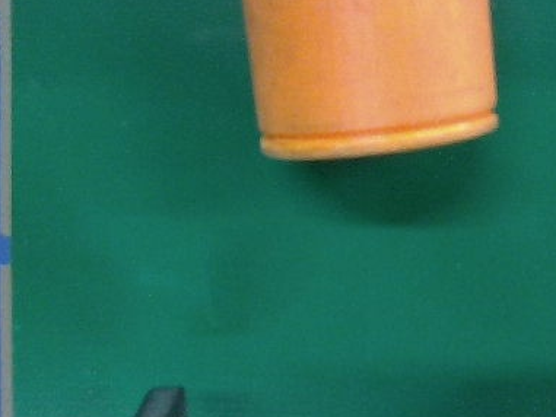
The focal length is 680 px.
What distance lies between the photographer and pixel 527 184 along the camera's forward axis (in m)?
0.146

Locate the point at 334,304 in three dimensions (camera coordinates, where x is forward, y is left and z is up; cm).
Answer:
(15.6, -1.3, -2.2)

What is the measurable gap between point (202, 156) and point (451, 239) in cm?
5.8

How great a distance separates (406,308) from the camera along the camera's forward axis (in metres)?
0.155

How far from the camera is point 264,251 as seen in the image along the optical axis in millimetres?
154

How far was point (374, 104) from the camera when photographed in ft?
0.383

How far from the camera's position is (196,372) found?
0.162 m

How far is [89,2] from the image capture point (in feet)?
0.474

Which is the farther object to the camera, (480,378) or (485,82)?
(480,378)

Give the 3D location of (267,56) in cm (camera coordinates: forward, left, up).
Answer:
(12.4, 0.2, 2.8)

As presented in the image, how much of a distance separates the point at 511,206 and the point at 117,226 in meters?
0.088

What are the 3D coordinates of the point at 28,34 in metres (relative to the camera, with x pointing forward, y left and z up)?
(0.147, 0.053, 0.037)

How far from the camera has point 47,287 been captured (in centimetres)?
16.0

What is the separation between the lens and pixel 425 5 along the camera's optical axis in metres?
0.114

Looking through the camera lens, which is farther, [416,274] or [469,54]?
[416,274]

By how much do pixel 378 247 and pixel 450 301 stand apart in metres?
0.021

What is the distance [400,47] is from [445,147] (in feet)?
0.124

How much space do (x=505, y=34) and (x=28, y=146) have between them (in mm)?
106

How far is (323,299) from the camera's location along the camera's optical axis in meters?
0.156

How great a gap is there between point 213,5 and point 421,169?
0.057 metres

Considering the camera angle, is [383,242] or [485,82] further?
[383,242]
